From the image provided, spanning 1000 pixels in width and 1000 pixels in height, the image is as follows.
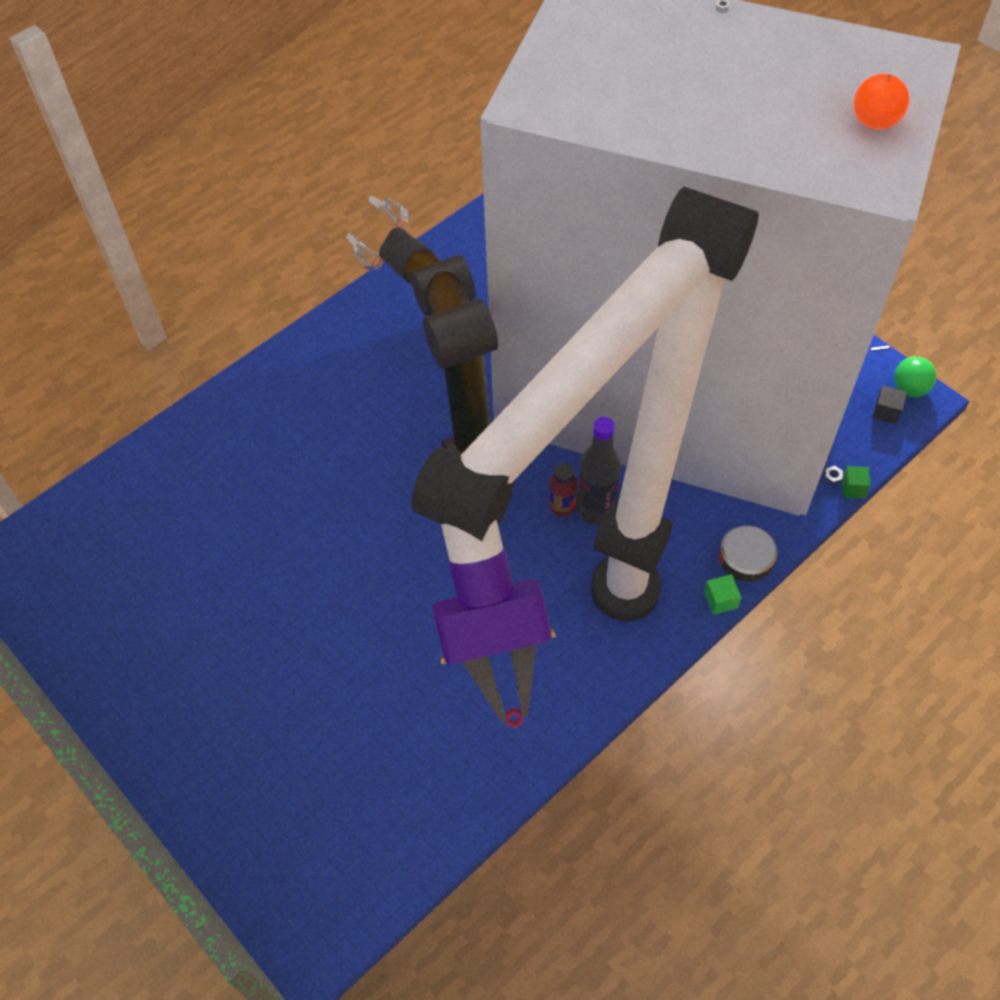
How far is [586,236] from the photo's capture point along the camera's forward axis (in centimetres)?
155.9

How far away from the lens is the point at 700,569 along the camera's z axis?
1858mm

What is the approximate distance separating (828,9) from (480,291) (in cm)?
248.4

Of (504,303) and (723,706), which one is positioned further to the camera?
(723,706)

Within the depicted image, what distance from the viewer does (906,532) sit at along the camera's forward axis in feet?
9.671

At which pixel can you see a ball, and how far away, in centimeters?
(915, 376), 196.9 centimeters

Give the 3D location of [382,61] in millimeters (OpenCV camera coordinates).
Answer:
(-379, -1416, 3907)

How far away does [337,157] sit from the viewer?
12.068ft

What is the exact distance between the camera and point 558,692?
1.756m

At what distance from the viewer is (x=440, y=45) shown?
3.943m

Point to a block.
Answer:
(855, 482)

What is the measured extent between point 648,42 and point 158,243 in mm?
2307

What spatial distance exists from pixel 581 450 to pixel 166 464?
2.228 ft

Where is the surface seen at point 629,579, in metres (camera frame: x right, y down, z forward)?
(0.186, 0.114, 1.741)

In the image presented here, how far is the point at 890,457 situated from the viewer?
1958mm

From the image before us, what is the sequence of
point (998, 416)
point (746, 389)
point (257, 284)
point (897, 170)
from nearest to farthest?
point (897, 170), point (746, 389), point (998, 416), point (257, 284)

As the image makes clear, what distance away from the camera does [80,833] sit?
2.601 meters

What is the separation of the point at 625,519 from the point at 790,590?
1.350 meters

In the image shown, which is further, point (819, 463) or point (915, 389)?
point (915, 389)
